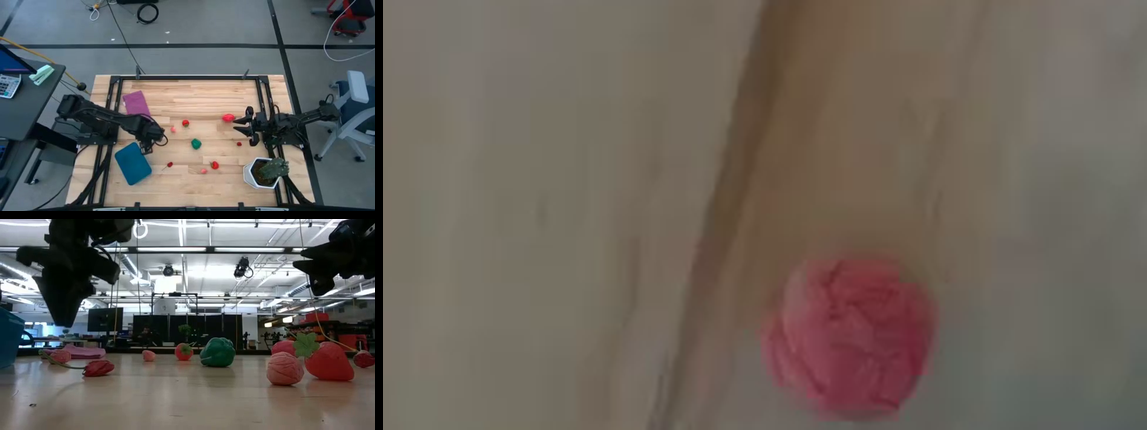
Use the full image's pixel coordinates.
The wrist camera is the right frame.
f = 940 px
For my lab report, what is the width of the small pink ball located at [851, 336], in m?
0.03 meters
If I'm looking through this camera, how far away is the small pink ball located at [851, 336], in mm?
158 millimeters
